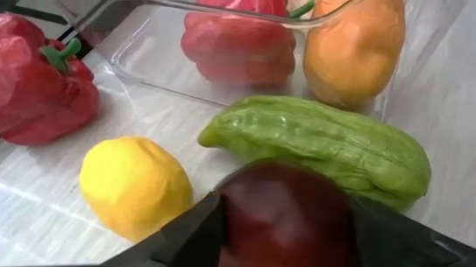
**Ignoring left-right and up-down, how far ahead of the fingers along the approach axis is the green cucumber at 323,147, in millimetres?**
That'd be 23 millimetres.

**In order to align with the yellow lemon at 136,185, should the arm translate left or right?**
That's left.

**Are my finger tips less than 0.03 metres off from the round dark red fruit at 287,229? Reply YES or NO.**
YES

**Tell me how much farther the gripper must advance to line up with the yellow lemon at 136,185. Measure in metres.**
Roughly 0.017 metres ahead of the tips.

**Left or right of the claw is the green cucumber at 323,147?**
Going by the photo, right.

